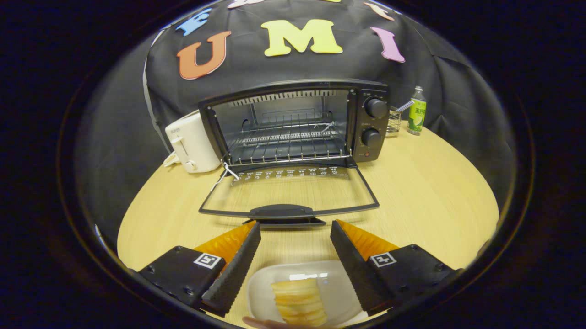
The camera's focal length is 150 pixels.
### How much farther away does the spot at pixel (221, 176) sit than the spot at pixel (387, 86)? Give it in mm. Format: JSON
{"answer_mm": 84}

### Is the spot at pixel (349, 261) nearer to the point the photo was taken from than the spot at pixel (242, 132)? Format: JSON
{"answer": true}

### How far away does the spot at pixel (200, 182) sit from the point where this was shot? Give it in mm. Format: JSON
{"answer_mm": 301}

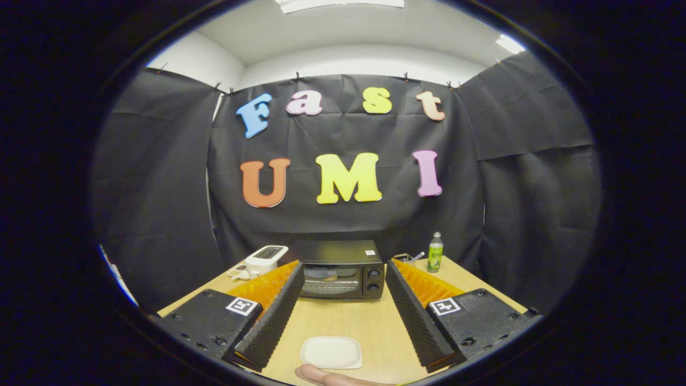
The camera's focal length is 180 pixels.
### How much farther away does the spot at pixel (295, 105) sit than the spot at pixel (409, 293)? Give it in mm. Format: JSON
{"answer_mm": 884}

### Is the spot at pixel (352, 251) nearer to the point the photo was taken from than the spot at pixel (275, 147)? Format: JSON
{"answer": true}

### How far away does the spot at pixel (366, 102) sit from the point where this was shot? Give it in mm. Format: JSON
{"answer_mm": 967}

